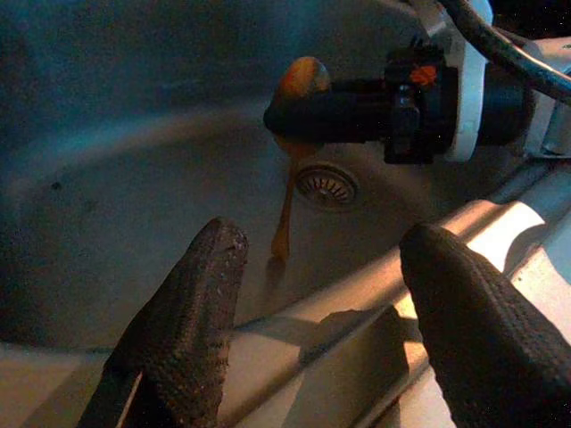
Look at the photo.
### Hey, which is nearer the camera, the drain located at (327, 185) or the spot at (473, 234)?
the spot at (473, 234)

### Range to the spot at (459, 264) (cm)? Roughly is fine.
around 8 centimeters

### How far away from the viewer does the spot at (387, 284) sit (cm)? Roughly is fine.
around 12 centimeters

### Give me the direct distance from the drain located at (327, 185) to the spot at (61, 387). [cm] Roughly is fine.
around 38 centimeters

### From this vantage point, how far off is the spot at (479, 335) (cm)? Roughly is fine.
around 7 centimeters

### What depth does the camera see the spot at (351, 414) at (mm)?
around 88 millimeters

